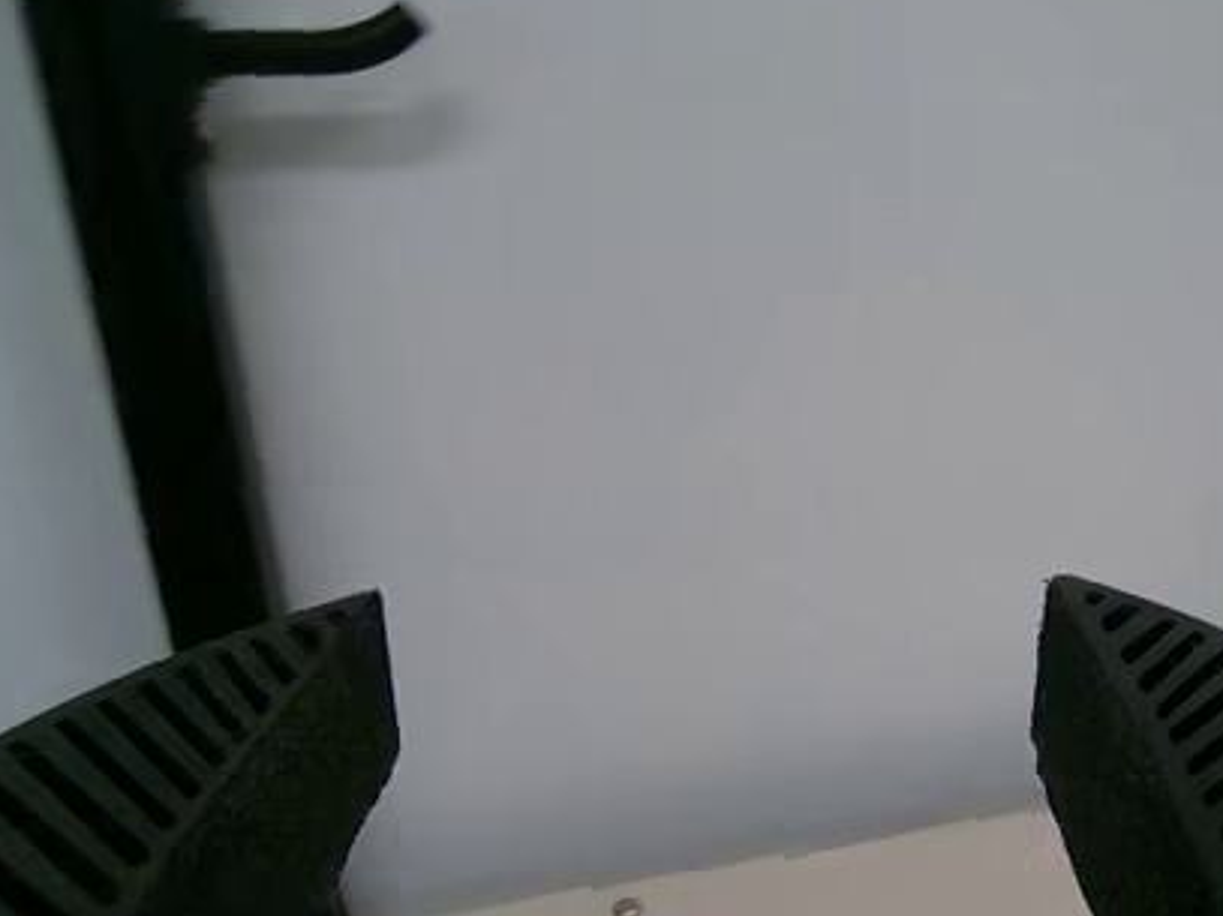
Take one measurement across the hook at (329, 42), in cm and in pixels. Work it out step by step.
Actual size ≈ 9.1 cm
Edges: (187, 54), (426, 34)
Apparent size = √((426 - 187)² + (54 - 34)²) = 240 px
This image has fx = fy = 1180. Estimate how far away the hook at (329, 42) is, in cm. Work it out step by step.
Distance = focal length × actual size / apparent size = 1180 × 9.1 / 240 = 44.7 cm
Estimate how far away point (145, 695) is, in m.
0.106
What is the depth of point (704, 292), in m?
0.543
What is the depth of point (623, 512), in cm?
56.3
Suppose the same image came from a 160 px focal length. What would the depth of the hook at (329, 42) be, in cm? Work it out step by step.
Distance = focal length × actual size / apparent size = 160 × 9.1 / 240 = 6.1 cm
